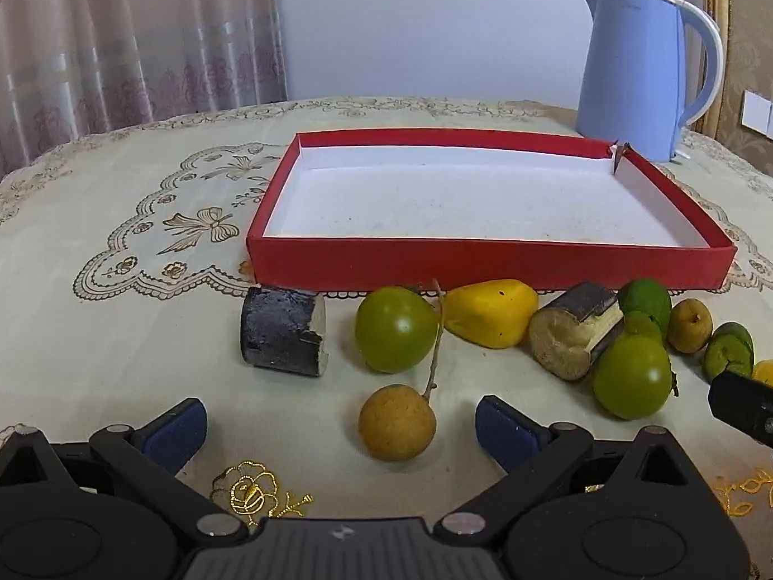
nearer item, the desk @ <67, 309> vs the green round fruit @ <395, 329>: green round fruit
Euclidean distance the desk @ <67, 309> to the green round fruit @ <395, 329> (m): 0.21
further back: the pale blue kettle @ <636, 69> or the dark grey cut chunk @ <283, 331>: pale blue kettle
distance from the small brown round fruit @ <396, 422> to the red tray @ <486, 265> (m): 0.10
